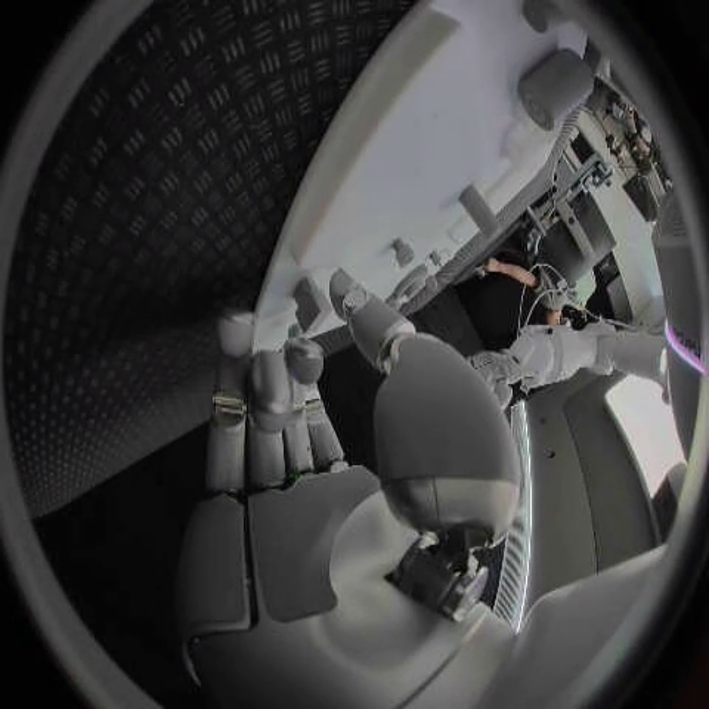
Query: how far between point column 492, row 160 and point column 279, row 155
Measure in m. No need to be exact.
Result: about 0.17 m
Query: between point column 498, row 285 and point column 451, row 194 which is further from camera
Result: point column 498, row 285
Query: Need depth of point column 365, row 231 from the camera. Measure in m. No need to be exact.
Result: about 0.10 m
